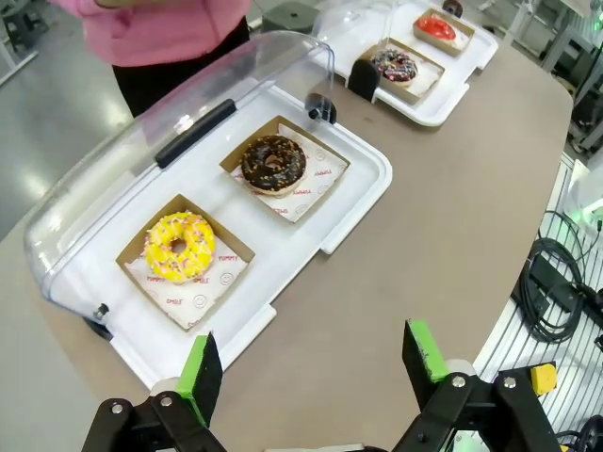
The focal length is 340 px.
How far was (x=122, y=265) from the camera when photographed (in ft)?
1.357

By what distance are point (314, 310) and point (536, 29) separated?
12.142ft

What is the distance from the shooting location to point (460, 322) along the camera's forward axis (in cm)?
42.9

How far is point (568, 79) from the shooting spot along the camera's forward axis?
168.3 centimetres

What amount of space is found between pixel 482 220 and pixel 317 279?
0.285 meters

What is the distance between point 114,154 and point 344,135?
0.338 m

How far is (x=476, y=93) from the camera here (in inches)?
24.13

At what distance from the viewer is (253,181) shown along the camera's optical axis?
464 mm

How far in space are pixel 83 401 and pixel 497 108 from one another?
0.962 metres

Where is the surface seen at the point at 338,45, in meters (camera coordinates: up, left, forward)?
(0.354, -0.073, 0.584)

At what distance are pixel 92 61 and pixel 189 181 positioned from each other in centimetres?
231.3

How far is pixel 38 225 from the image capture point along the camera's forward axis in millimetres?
274

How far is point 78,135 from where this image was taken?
167.9 cm

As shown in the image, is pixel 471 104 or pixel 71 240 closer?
pixel 71 240

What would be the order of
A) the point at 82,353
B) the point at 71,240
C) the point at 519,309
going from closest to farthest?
the point at 71,240
the point at 82,353
the point at 519,309

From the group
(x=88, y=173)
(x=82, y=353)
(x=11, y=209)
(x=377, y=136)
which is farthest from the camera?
(x=11, y=209)

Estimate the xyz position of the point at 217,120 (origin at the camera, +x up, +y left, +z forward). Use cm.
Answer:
(10.2, 7.7, 29.6)

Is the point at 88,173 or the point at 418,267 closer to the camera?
the point at 88,173

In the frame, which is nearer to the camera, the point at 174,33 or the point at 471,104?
the point at 174,33

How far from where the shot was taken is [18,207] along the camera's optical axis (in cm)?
147.4

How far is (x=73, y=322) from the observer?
0.398m

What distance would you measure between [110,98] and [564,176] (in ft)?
7.558

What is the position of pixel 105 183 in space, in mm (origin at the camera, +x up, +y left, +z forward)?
(45, 183, 282)
